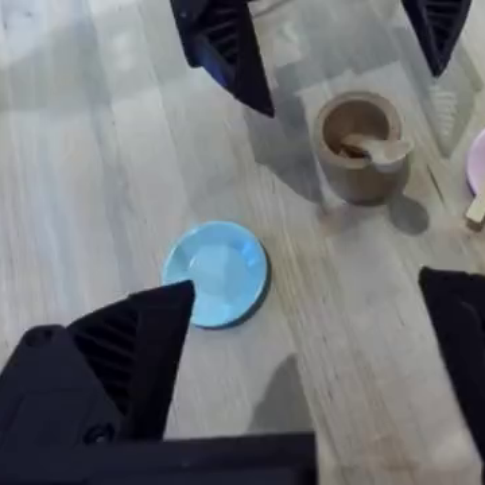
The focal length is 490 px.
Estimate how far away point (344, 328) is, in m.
0.339
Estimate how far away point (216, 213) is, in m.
0.386
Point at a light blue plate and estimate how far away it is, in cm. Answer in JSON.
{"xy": [214, 257], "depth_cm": 37.0}
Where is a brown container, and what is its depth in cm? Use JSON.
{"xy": [359, 112], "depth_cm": 34.1}
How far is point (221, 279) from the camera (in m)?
0.363
